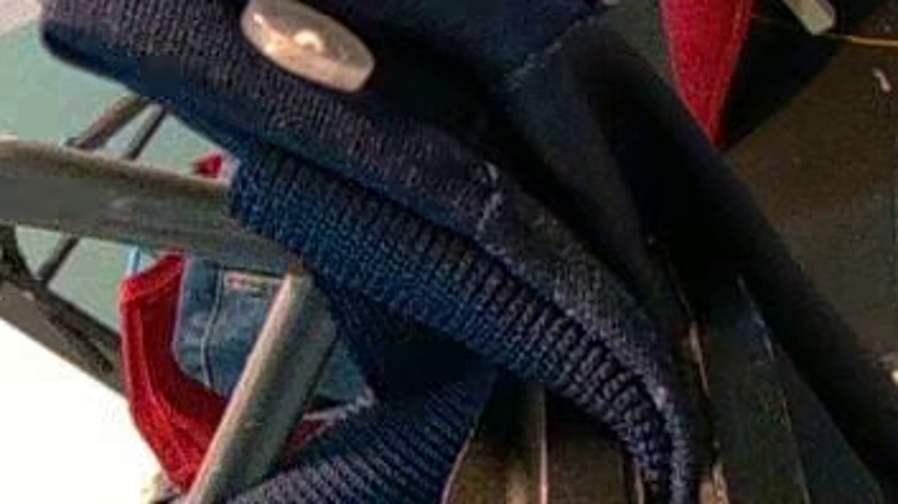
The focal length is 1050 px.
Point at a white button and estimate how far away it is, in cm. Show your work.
Position in the image: (306, 42)
Edge pixels: (245, 13), (371, 76)
Span in the image = sqrt((371 - 245)^2 + (76 - 13)^2) = 141 px
Actual span ≈ 1.1 cm
Distance from the camera = focal length * actual span / span in the image = 1050 * 1.1 / 141 = 8.2 cm
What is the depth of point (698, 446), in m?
0.07
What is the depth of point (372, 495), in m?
0.09
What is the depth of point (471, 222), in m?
0.07
